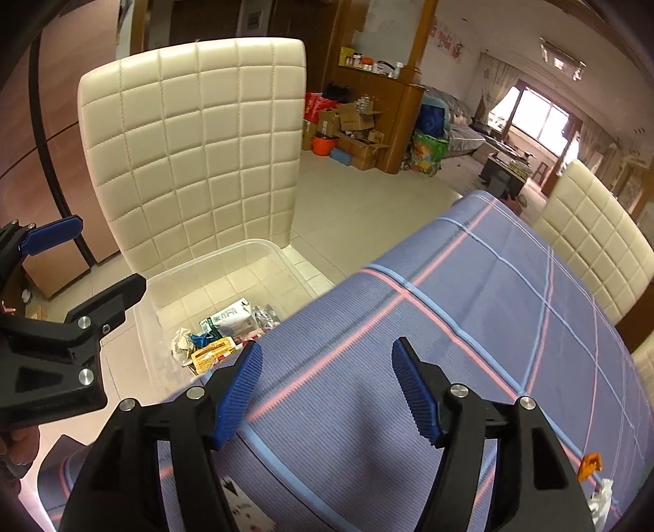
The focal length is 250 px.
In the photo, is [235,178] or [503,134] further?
[503,134]

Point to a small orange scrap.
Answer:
[590, 465]

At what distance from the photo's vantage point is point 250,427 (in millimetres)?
126

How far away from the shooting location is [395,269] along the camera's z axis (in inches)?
9.06

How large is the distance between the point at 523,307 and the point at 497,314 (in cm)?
5.9

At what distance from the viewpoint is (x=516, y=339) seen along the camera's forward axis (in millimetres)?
198

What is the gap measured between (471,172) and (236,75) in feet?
11.31

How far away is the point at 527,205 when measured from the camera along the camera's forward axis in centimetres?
268.5

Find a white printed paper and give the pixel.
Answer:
(245,507)

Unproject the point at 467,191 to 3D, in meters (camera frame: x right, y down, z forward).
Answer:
(1.523, -0.933, 2.301)

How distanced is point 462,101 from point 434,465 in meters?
5.93

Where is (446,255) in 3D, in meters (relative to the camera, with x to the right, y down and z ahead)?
(0.133, -0.025, 0.257)

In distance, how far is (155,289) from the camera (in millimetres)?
345

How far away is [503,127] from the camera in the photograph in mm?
3705

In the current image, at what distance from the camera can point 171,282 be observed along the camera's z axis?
0.36 m

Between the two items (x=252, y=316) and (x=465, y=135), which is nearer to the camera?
(x=252, y=316)

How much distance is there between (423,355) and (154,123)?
1.438 feet

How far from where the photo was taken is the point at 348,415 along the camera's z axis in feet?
0.46

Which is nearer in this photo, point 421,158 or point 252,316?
point 252,316
